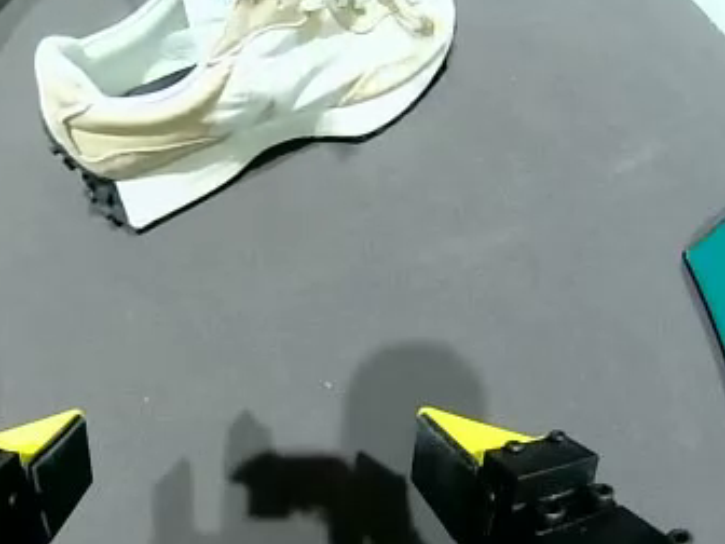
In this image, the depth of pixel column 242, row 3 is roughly 7.4 inches.
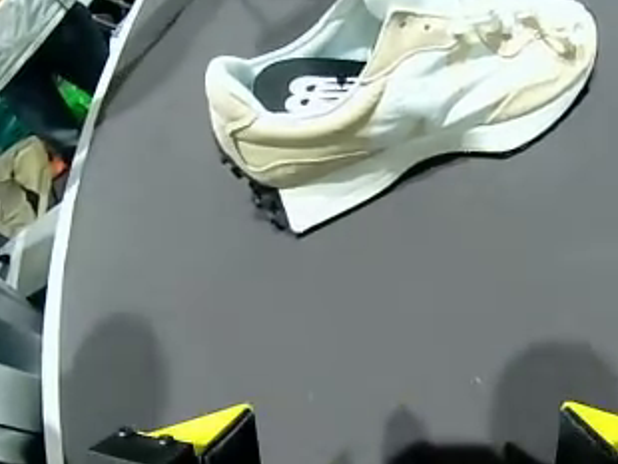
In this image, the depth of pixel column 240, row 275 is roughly 11.8 inches.
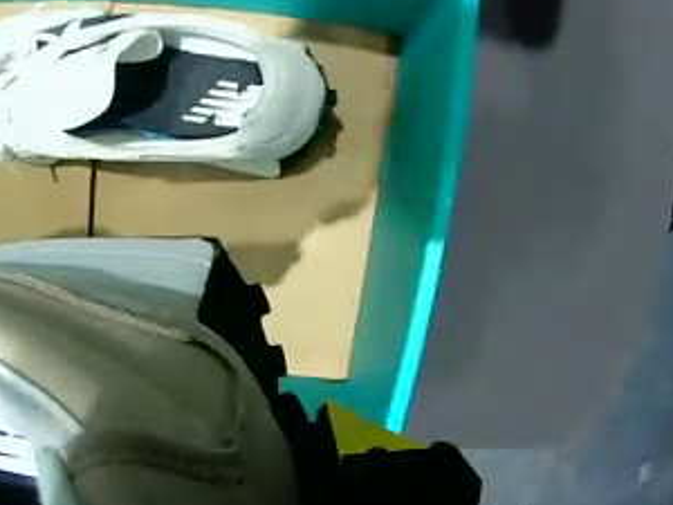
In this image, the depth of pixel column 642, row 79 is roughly 13.0 inches.
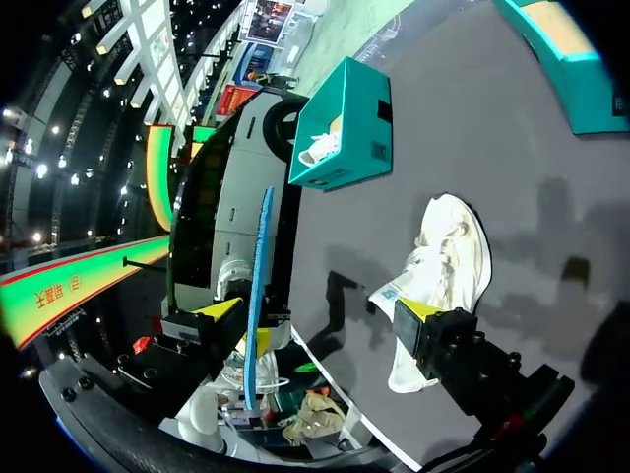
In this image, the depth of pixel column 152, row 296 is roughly 172.5 inches.
